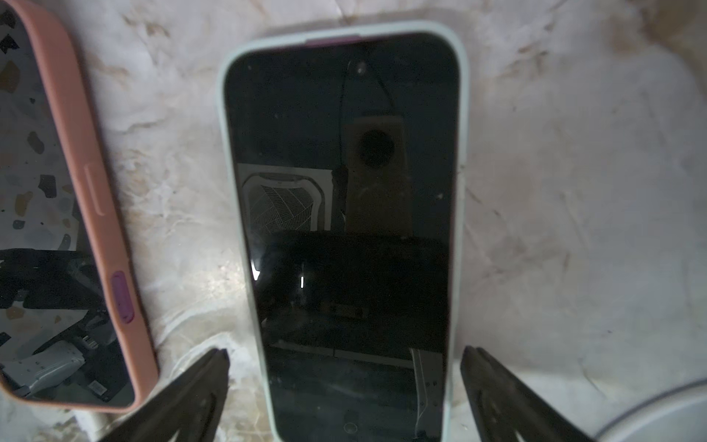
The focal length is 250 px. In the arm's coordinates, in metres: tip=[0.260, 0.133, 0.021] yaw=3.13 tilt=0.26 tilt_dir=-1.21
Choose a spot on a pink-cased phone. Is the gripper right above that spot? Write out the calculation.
Pink-cased phone: pixel (57, 63)
Where the gripper would land: (350, 356)
Gap right in the image ≈ -0.091 m
Gap up in the image ≈ 0.097 m
Image right, in the arm's axes = (cos(yaw), sin(yaw)) = (cos(3.13), sin(3.13)) = (-1.000, 0.012)
Image up, in the arm's axes = (-sin(yaw), cos(yaw)) = (-0.012, -1.000)
Move = gap right × image right + gap up × image up = -0.091 × (-1.000, 0.012) + 0.097 × (-0.012, -1.000) = (0.090, -0.098) m
Goal = tip + move = (0.260, 0.133) + (0.090, -0.098) = (0.350, 0.035) m
Distance to move = √(0.090² + (-0.098)²) = 0.133 m
Lined up (within 0.02 m)? 0.133 ≥ 0.02, so no
